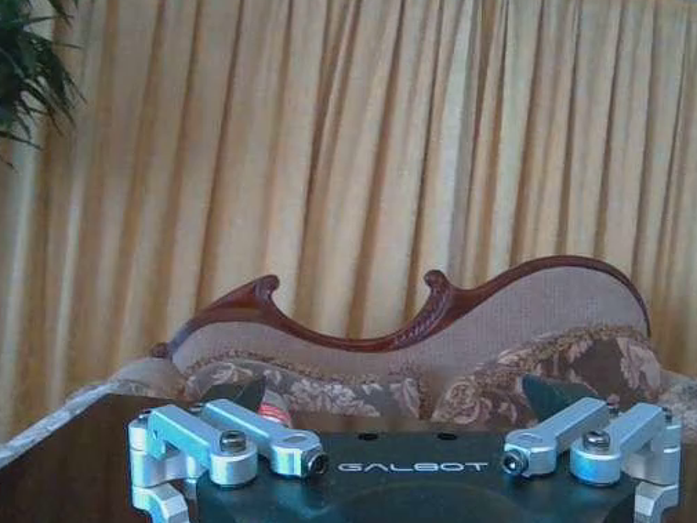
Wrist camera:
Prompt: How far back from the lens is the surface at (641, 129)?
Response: 2.45 m.

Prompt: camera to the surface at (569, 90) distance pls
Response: 2.44 m.

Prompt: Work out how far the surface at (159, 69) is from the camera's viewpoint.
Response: 2.26 m.

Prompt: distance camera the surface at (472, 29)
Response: 2.35 m.

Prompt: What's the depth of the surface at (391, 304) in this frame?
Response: 2.35 m.

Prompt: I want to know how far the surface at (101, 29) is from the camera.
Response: 2.23 m.

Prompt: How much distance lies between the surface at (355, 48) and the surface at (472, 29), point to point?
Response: 0.52 m.

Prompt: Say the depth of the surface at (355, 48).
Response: 2.34 m.

